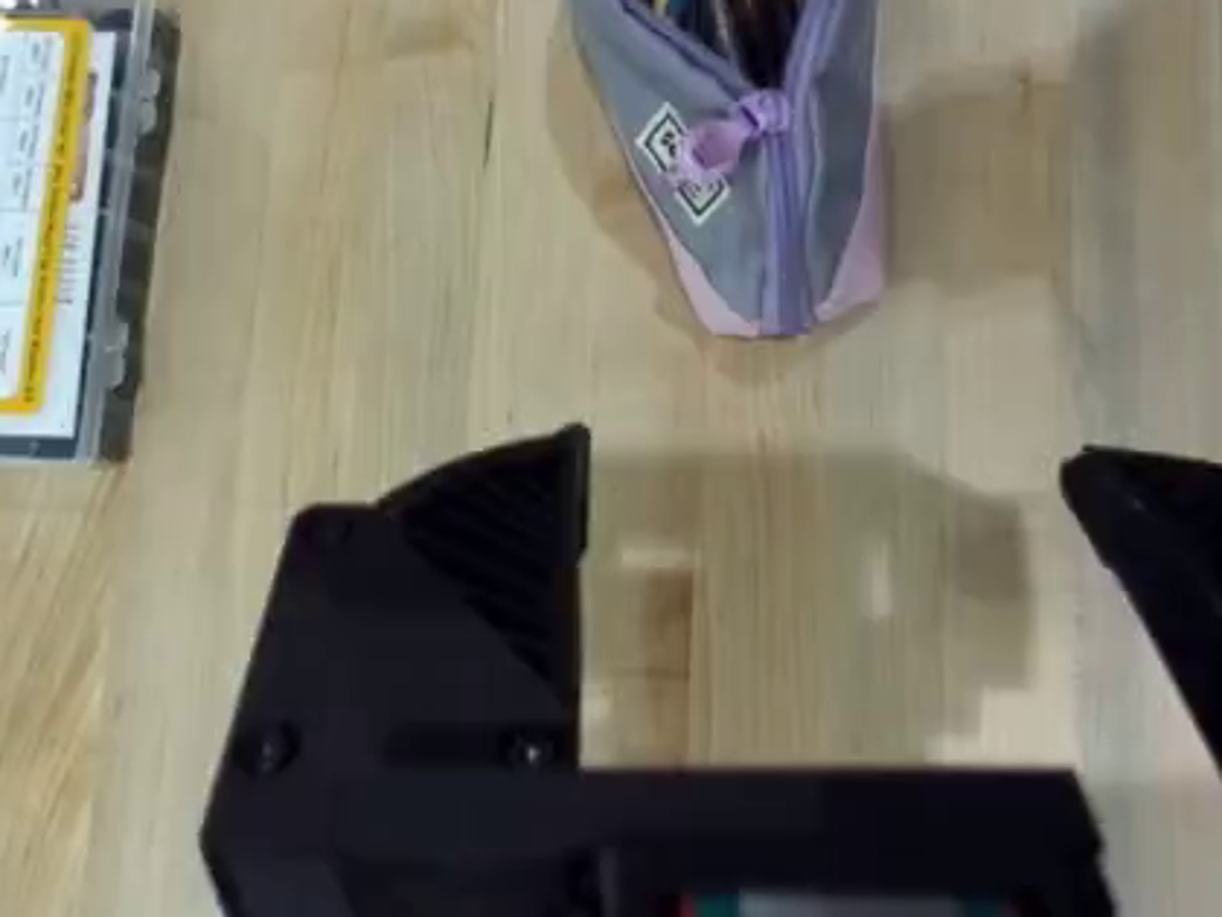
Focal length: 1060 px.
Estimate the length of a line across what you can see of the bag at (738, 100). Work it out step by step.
Physical span ≈ 9.5 cm
Edges: (603, 104), (873, 97)
Apparent span = √((873 − 603)² + (104 − 97)²) = 270 px
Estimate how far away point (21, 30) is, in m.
0.42
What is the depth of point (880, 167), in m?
0.40
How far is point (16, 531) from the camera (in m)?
0.43
